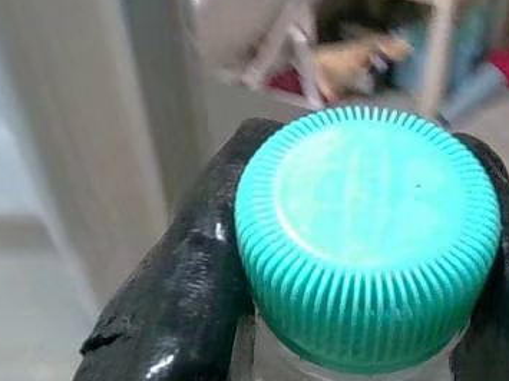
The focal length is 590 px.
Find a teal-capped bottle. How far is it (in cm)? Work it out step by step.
Pixel: (367, 215)
Opposite edges: (255, 302), (475, 302)
Size in the image = 475 - 255 = 220 px
Physical size ≈ 2.5 cm
Depth = focal length · physical size / size in the image = 590 · 2.5 / 220 = 6.7 cm
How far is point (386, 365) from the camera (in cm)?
6.6
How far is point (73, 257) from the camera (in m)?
0.288
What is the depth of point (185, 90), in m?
0.334
